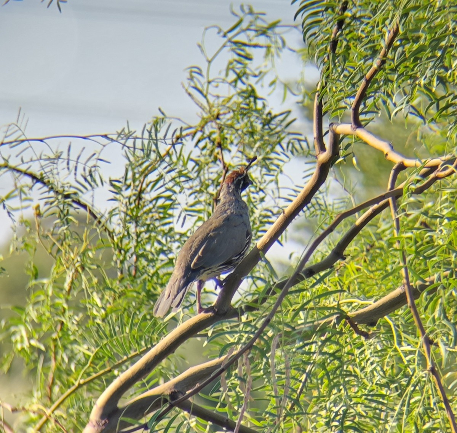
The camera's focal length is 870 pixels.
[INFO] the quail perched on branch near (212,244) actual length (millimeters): 250
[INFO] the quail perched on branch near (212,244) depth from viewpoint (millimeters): 1196
